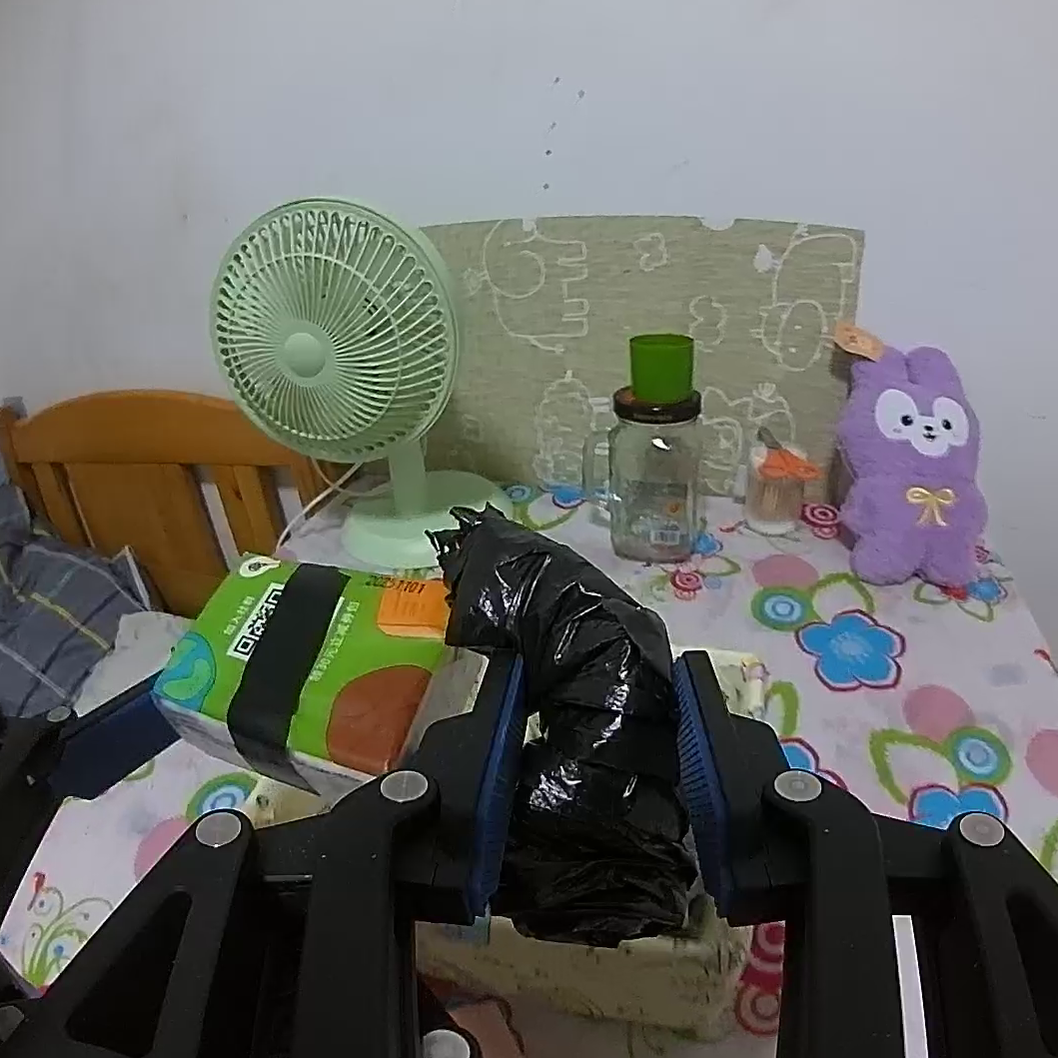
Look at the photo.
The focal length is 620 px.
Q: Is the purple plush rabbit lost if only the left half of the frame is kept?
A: yes
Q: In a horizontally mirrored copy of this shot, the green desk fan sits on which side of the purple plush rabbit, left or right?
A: right
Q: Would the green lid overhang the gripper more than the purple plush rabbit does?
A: no
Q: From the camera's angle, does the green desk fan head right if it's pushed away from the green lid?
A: no
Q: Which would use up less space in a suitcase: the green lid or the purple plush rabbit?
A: the green lid
